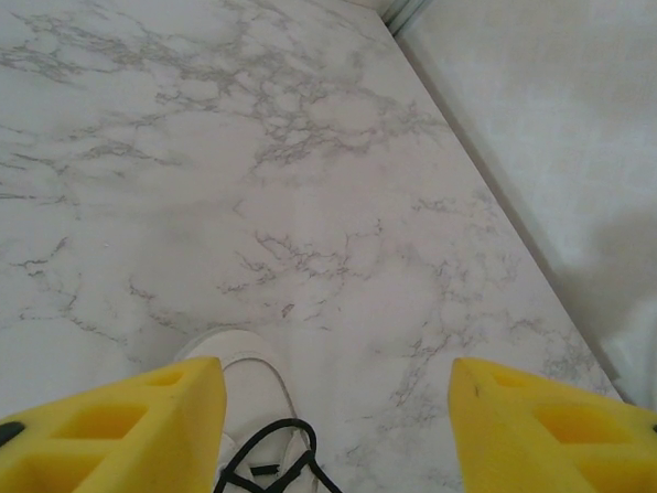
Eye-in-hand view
[request] Let me know the depth of the point at (124, 130). Reply in plain English.
[reply] The image puts the point at (124, 130) at a depth of 306 mm.
[request] i need the depth for the point at (202, 387)
Reply in plain English.
[reply] From the viewpoint of this photo, the point at (202, 387) is 81 mm away.
[request] Please report the distance between the lens and the point at (370, 11). Reply in plain English.
[reply] In this image, the depth of the point at (370, 11) is roughly 675 mm.
[request] What is the Euclidean distance between the point at (370, 11) and the point at (299, 104)? Reply in plain English.
[reply] The distance separating the point at (370, 11) and the point at (299, 104) is roughly 337 mm.
[request] Depth estimate for the point at (49, 255), please. Reply in plain English.
[reply] The point at (49, 255) is at a depth of 239 mm.
[request] Where along the depth axis is the point at (299, 104), counting from the camera? Reply in plain English.
[reply] The camera is separated from the point at (299, 104) by 444 mm.
[request] From where the camera sits, does the point at (372, 215) lie nearer than the point at (562, 3)? (Y/N)
[reply] Y
